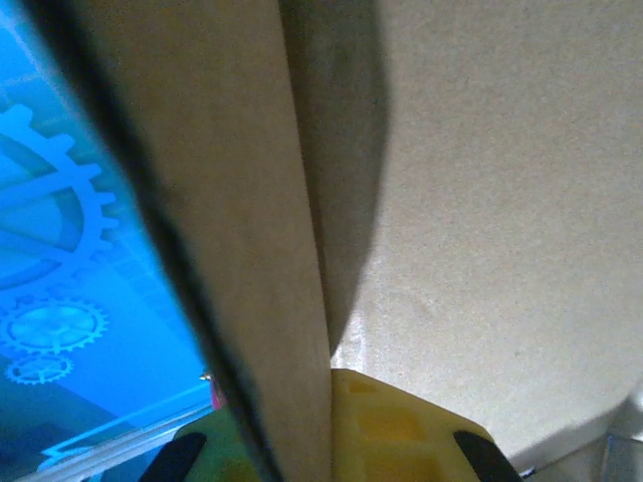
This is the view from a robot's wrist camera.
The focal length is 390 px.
At what distance from the camera does the spot at column 91, row 435 appear? Report lengths in metres. Roughly is fine. Return JSON.
Answer: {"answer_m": 0.76}
For this image, determine the depth of the spot at column 68, row 423. Report lengths in metres. Roughly is fine. Return JSON.
Answer: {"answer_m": 0.70}
How far back from the lens is the spot at column 40, row 123? Report lengths in metres. Roughly is fine. Return JSON.
Answer: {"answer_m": 0.33}
What's the straight distance from the spot at column 40, row 123 over to the spot at column 132, row 297? Report lengths in metres. Roughly is fine. Return JSON.
Answer: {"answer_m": 0.26}
